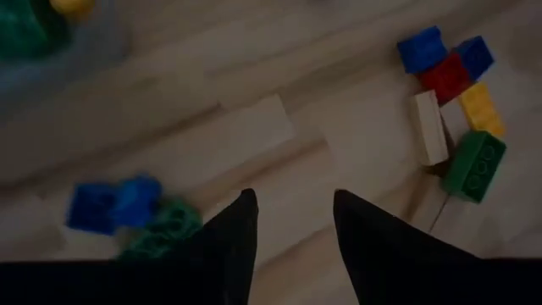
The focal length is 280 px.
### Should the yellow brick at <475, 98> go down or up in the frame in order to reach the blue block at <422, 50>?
up

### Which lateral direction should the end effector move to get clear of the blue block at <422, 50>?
left

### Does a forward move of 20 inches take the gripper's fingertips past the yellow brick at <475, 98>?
yes

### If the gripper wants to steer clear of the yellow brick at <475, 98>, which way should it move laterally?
left

